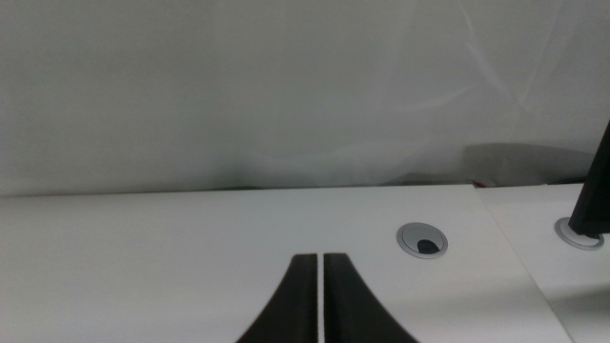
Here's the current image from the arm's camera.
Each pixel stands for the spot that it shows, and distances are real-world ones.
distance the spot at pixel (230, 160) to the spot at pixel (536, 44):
41.8 cm
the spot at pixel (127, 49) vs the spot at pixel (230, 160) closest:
the spot at pixel (127, 49)
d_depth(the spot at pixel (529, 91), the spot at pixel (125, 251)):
13.4 cm
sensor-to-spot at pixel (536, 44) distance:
55.0 cm
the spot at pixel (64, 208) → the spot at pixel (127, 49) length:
20.3 cm
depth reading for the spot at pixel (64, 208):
50.6 cm
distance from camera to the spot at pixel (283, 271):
45.5 cm
